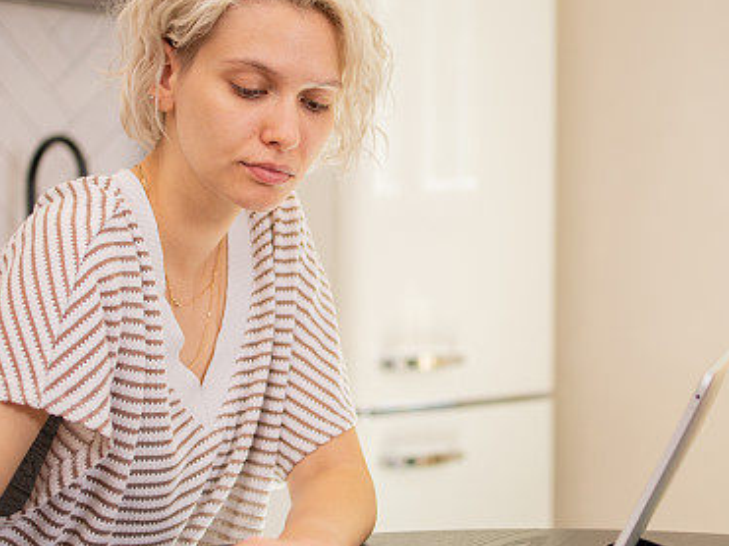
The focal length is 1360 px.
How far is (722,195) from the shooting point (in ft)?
9.76

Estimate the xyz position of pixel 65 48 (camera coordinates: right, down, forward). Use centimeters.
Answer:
(-69, -52, 318)

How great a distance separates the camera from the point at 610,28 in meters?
3.22

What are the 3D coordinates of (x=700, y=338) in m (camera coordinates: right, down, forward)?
(0.75, 0.15, 3.02)

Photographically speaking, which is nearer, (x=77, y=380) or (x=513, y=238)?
(x=77, y=380)

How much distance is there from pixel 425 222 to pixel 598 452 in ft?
2.67

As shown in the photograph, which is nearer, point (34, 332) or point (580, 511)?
point (34, 332)

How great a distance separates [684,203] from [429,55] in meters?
0.68

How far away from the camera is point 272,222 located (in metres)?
1.56

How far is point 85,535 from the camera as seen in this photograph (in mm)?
1393

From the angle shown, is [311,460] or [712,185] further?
[712,185]

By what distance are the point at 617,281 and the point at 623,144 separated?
1.07 feet

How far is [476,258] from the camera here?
2936 millimetres

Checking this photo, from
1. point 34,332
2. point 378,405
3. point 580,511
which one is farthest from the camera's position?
point 580,511

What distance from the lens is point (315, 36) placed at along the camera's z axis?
1.37 meters

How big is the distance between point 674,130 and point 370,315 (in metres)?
0.86

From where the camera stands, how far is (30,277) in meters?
1.27

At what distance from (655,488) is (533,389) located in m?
1.97

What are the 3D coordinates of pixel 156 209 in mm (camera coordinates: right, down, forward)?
(-217, -67, 1437)

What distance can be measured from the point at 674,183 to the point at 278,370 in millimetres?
1777

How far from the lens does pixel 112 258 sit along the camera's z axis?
4.31 feet

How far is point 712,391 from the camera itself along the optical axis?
1089mm

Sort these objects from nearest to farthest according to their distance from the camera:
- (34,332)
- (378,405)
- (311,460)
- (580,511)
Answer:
(34,332) → (311,460) → (378,405) → (580,511)
